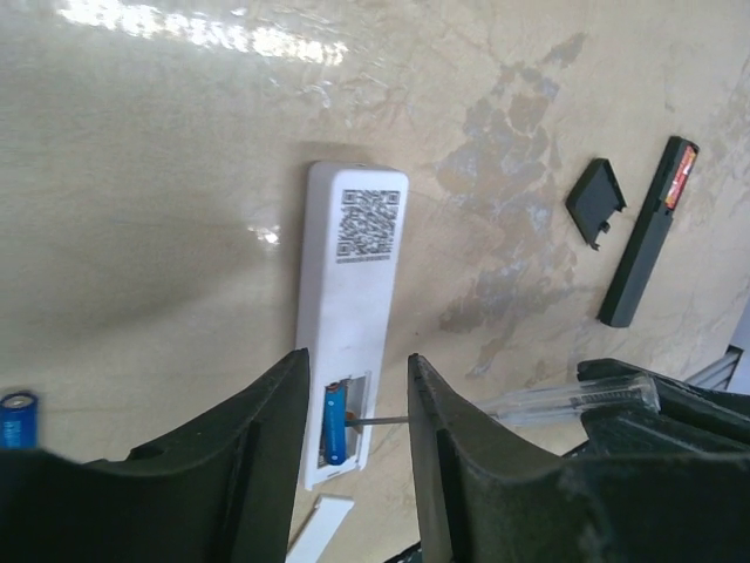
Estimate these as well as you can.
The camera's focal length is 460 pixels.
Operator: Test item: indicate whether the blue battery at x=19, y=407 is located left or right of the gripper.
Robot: left
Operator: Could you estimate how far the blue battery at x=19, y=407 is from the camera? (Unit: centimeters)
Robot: 14.1 cm
